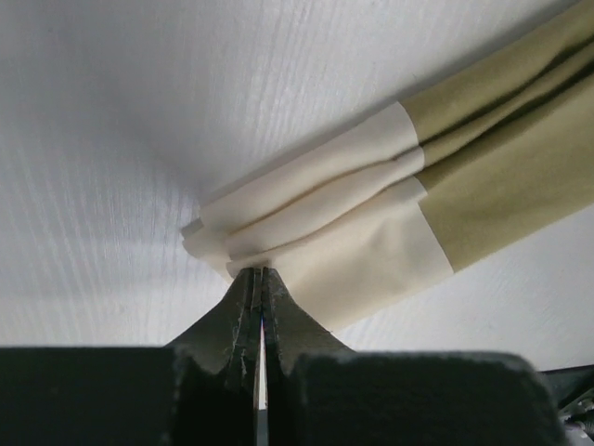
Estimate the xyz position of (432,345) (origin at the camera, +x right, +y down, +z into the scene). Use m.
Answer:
(0.082, 0.075, 0.250)

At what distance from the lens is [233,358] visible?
2.67 inches

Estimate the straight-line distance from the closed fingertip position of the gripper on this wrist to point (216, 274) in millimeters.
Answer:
24

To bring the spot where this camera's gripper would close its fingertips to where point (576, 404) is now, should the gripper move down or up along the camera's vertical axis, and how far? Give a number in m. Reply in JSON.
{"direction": "down", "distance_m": 0.158}

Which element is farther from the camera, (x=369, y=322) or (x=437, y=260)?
(x=369, y=322)

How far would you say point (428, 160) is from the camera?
0.458 feet

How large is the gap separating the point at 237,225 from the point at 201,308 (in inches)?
2.04

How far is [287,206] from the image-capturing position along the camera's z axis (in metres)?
0.144

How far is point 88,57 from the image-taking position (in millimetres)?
98

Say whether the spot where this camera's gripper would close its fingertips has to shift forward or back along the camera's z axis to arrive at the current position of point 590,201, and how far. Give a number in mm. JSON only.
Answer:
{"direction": "forward", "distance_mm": 23}

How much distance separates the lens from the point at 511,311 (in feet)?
0.817

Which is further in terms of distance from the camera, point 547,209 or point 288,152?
point 547,209

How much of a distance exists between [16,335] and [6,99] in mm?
103

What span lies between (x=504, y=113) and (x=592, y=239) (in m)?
0.126

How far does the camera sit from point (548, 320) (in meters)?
0.272

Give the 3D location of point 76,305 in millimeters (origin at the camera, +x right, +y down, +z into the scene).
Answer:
(-88, 33, 151)

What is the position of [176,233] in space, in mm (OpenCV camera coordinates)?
(-44, 4, 143)

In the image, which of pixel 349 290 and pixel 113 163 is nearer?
pixel 113 163

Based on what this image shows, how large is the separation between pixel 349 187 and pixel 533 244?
122 millimetres

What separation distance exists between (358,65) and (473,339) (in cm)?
20.7

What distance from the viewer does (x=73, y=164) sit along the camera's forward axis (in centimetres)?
11.5

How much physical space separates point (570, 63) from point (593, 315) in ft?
0.723

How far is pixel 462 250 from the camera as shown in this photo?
16.4 cm

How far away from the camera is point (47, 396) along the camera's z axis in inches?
1.12

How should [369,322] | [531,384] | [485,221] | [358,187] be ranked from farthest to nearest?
[369,322]
[485,221]
[358,187]
[531,384]

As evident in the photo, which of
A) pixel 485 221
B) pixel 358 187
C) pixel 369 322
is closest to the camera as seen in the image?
pixel 358 187

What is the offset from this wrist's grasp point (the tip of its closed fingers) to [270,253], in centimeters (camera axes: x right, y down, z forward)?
(0.4, -0.8, 0.0)
